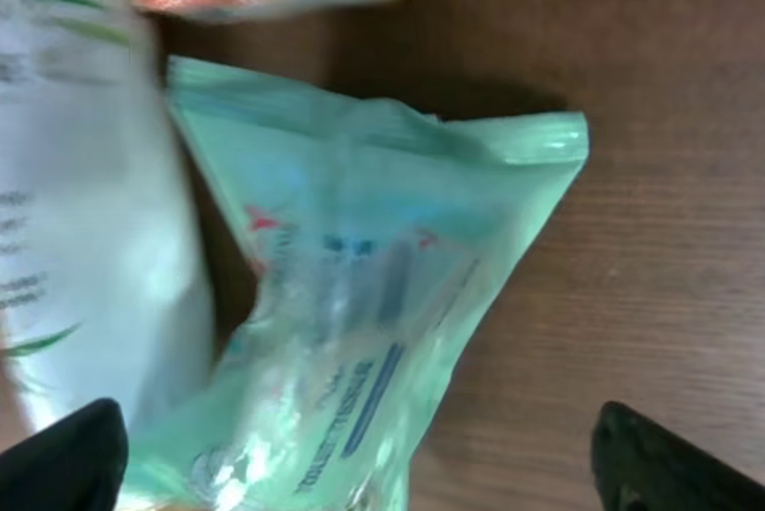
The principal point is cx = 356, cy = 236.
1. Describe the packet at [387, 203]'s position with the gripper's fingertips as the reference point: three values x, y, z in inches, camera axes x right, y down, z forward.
[0.2, -1.6, 0.2]
